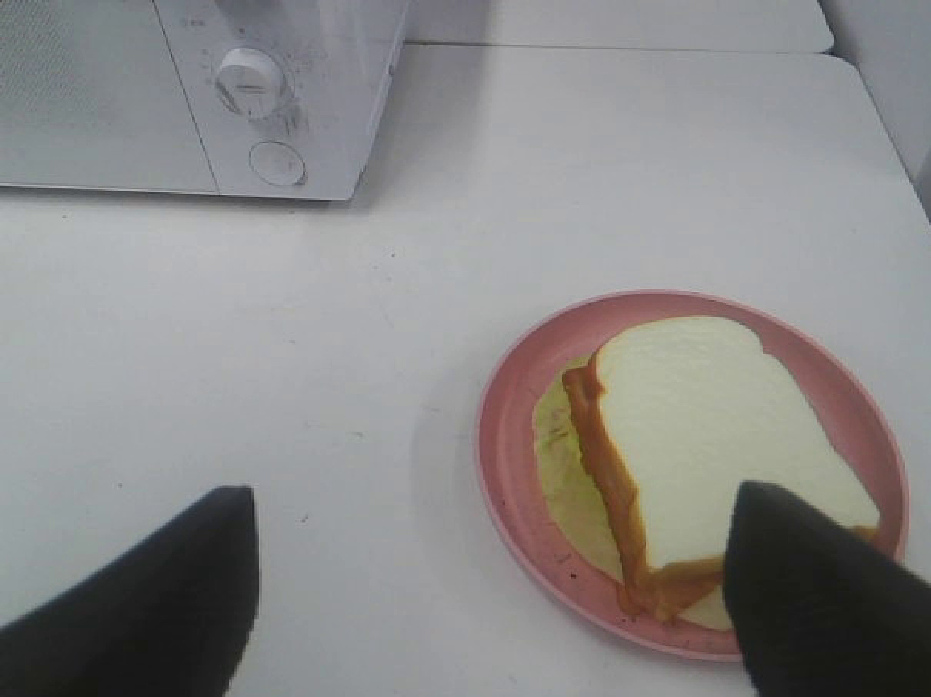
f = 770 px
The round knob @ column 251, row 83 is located 0.40 metres from the end effector's fingertips.
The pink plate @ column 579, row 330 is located 0.33 metres from the end effector's fingertips.
